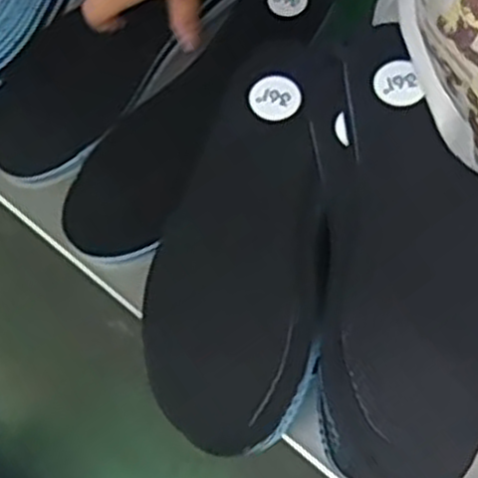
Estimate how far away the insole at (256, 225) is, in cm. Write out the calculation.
Endpoints: (278, 43), (219, 456)
Real size ≈ 21.2 cm
Size in pixels = √((278 - 219)² + (456 - 43)²) = 417 px
Focal length ≈ 790 px
Distance = focal length × real size / size in pixels = 790 × 21.2 / 417 = 40.2 cm
